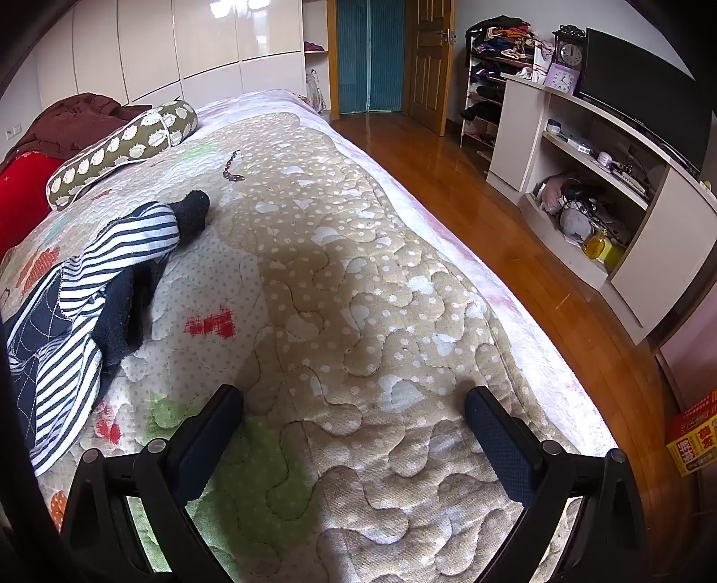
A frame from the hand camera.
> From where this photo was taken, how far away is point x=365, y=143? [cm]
175.2cm
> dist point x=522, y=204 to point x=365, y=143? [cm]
120.0cm
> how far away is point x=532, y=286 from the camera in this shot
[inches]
34.4in
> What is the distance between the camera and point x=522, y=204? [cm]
111.7cm
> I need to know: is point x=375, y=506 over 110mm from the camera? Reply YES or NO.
NO
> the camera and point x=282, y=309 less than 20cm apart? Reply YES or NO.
YES
